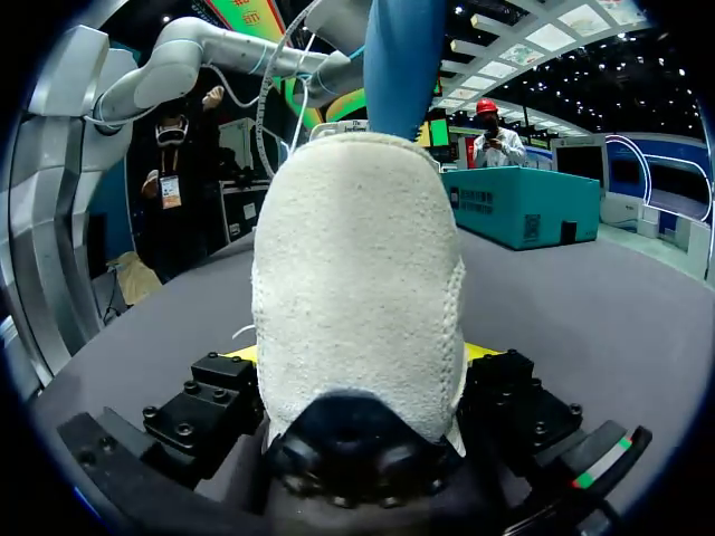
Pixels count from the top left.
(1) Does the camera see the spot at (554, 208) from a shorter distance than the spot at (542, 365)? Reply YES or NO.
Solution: NO
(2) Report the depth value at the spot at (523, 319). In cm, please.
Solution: 16.7
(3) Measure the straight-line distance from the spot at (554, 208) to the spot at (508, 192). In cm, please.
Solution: 10.4
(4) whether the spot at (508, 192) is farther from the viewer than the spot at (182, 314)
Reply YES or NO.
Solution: YES
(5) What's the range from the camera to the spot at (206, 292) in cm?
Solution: 28.1
